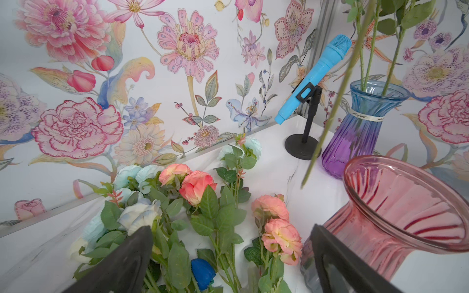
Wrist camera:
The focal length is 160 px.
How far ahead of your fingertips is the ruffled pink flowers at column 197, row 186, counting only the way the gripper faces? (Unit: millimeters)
Roughly 192 mm

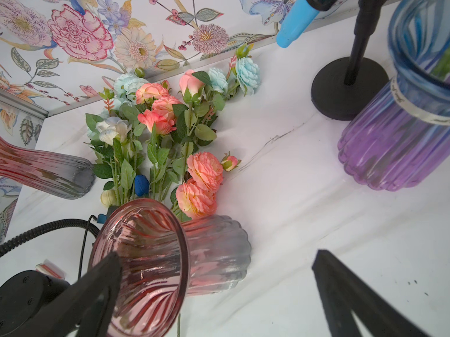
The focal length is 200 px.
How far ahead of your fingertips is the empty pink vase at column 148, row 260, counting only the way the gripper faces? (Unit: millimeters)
Roughly 62 mm

